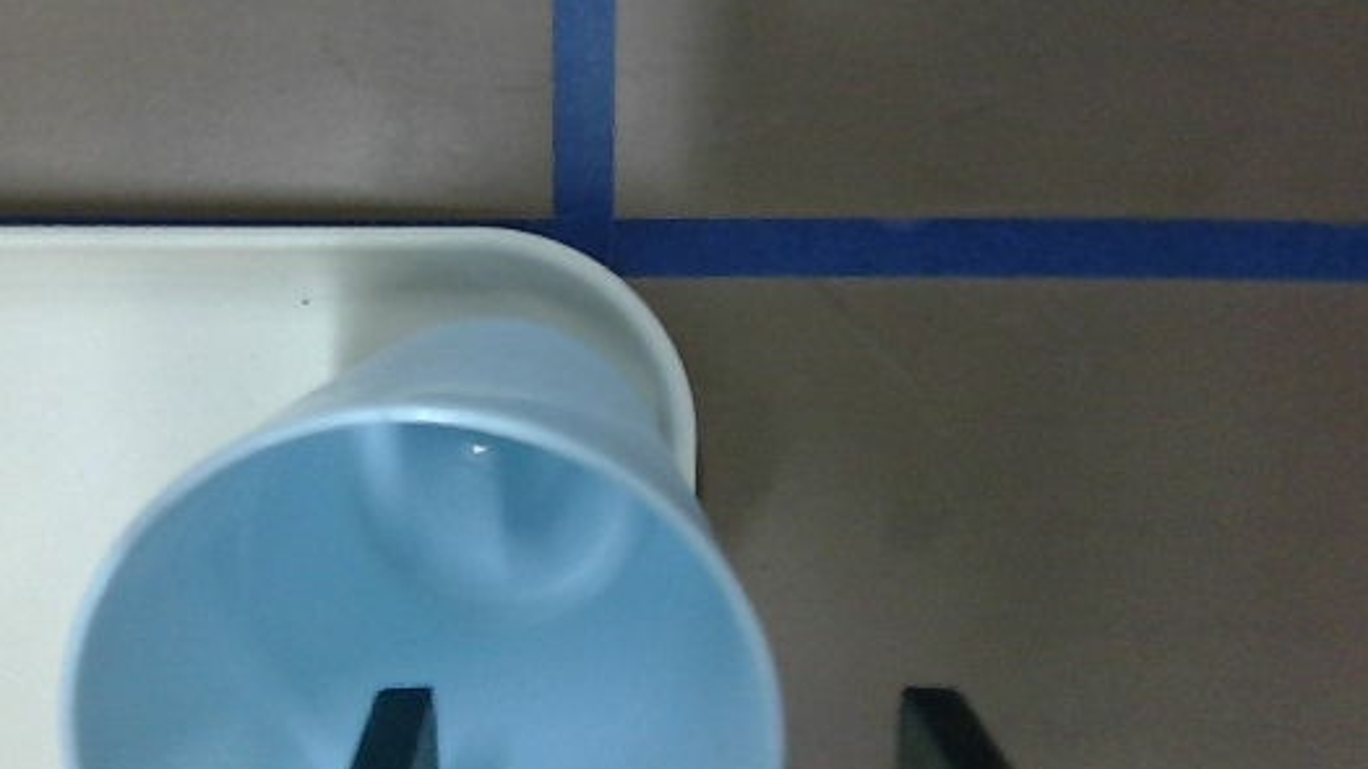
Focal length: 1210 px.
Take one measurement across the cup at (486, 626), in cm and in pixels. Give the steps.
Actual size ≈ 7.3 cm
Edges: (76, 626), (756, 626)
Size in the image = 756 − 76 = 680 px
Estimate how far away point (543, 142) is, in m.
0.198
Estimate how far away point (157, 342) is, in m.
0.205
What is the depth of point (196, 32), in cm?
19.5
